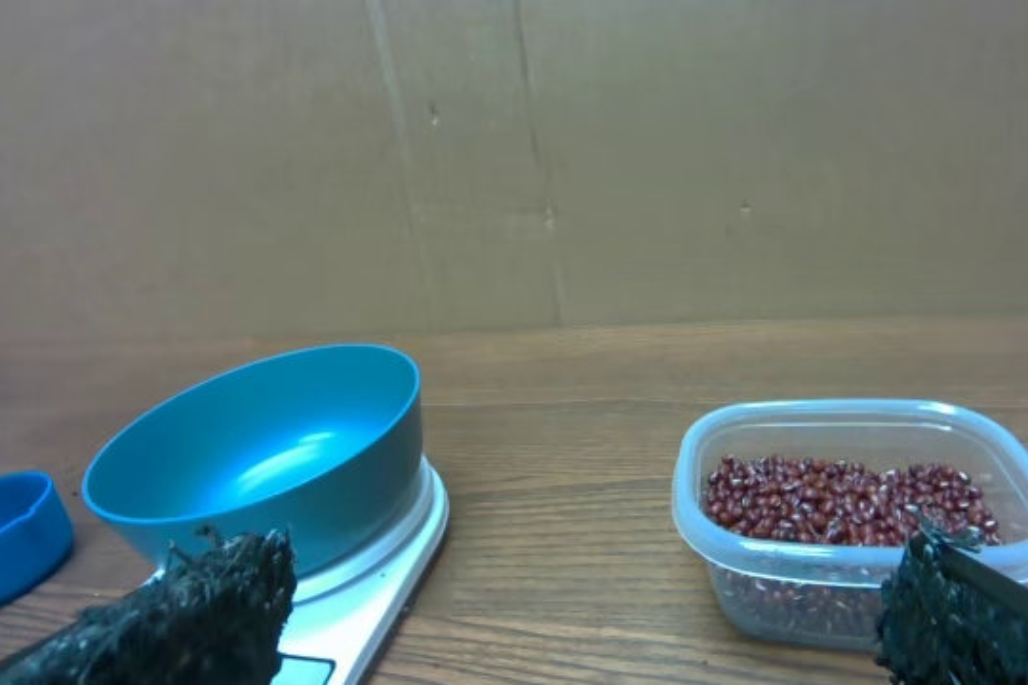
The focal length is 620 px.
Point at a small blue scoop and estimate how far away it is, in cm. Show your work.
Location: (35, 533)
Edge pixels: (34, 472), (34, 587)
Size in pixels = 587 - 472 = 115 px
Physical size ~ 7.9 cm
Depth = focal length * physical size / size in pixels = 620 * 7.9 / 115 = 42.6 cm
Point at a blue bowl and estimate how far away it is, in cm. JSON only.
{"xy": [280, 448], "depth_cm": 40.2}
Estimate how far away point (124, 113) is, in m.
0.654
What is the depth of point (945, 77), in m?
0.503
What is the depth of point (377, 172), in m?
0.630
